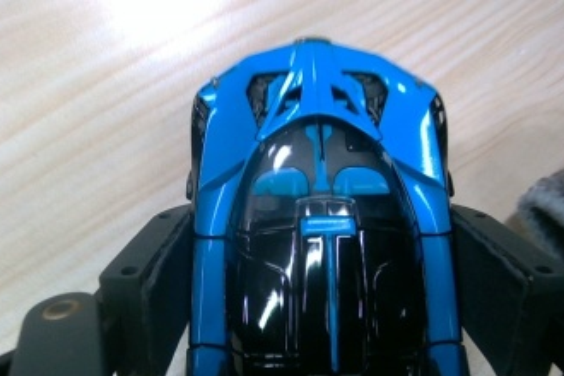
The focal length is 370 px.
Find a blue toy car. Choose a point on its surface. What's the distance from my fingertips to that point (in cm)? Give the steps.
Where the fingertips would meet: pixel (313, 229), depth ≈ 11.4 cm
Blue toy car: pixel (325, 327), depth ≈ 7.1 cm
Forward = object depth − fingertip depth = 7.1 − 11.4 = -4.3 cm
Right of the fingertips ≈ -0.1 cm
Down from the fingertips ≈ 1.6 cm
Straight-line distance = √(forward² + right² + down²) = √((-4.3)² + (-0.1)² + 1.6²) = 4.6 cm
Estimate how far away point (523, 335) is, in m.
0.06
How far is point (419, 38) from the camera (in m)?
0.15
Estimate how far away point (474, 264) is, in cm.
7.7
